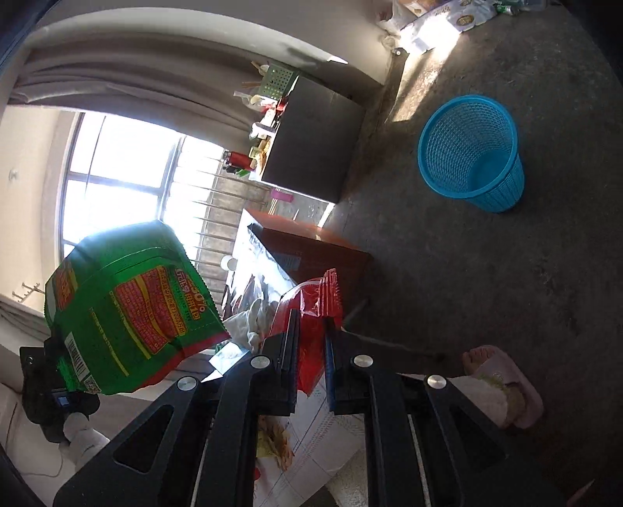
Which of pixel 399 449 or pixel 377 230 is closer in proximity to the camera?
pixel 399 449

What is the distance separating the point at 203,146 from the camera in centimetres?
194.0

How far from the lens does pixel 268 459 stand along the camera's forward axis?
0.898 feet

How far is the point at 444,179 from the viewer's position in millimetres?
481

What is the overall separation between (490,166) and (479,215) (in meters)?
0.14

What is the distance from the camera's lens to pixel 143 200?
2.00 meters

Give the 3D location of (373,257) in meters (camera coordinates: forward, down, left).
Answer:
(0.885, -0.001, -0.246)

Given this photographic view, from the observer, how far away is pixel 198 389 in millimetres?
63

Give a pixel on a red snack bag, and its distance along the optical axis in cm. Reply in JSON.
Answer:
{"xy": [312, 308], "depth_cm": 11.6}

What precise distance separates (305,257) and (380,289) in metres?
0.29

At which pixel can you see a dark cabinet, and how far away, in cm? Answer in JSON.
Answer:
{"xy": [312, 144], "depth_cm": 102.7}

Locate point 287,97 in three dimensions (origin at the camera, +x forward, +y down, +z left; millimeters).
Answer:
(910, -728, 96)

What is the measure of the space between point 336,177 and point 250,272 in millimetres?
787

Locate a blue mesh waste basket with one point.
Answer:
[473,152]

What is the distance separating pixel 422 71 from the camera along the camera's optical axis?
71.3cm

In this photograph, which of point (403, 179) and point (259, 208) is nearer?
point (403, 179)

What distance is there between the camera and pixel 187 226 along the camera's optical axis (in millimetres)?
2150

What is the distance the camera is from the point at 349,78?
0.98 meters

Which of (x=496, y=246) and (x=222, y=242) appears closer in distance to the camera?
(x=496, y=246)

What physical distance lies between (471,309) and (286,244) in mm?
584
